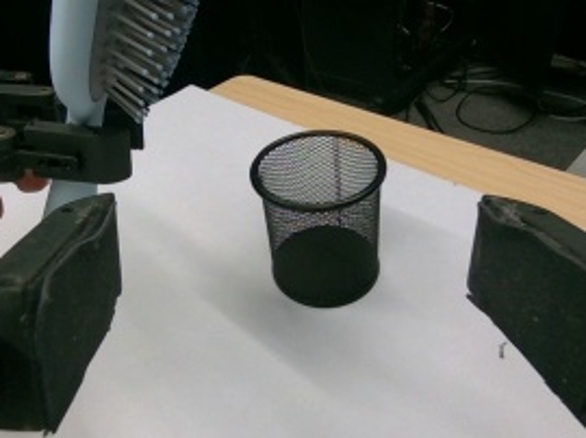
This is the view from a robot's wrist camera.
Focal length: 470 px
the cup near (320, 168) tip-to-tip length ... 0.128 m
